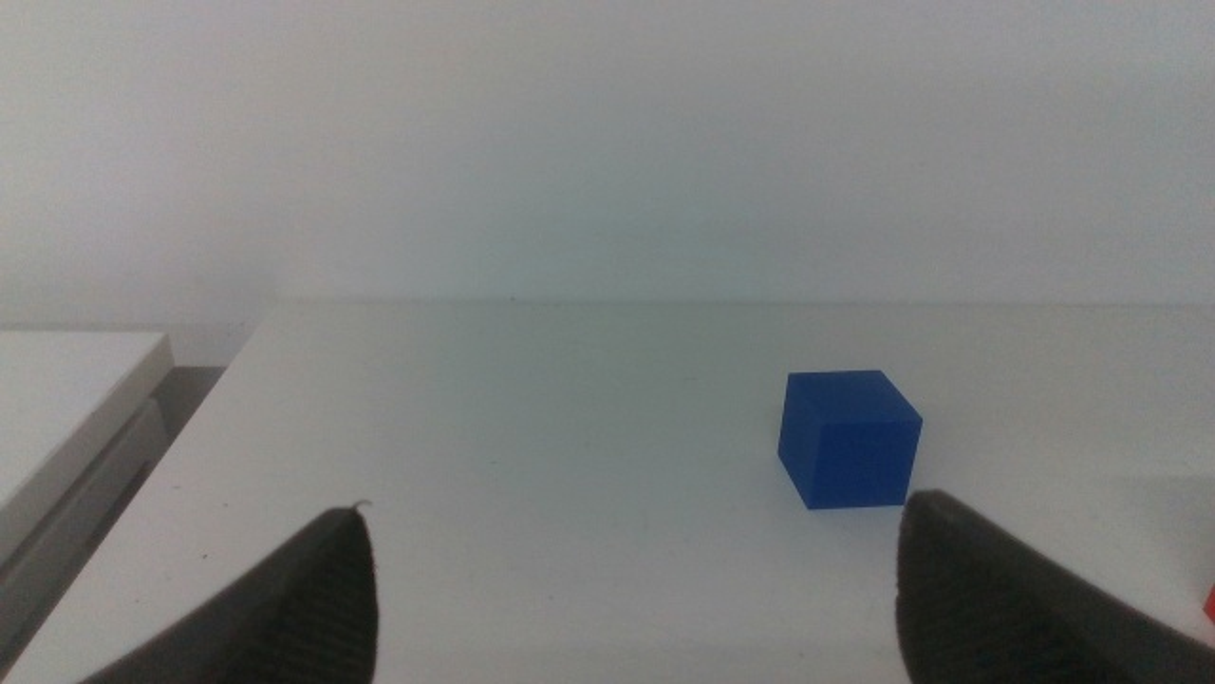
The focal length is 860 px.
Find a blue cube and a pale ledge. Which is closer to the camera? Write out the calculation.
Blue cube: at (849, 437), depth: about 41.2 cm
Pale ledge: at (78, 411), depth: about 49.8 cm
Compare the depths: 41.2 < 49.8
Closer: blue cube
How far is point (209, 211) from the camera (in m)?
0.604
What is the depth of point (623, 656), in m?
0.346
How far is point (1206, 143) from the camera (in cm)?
61.3
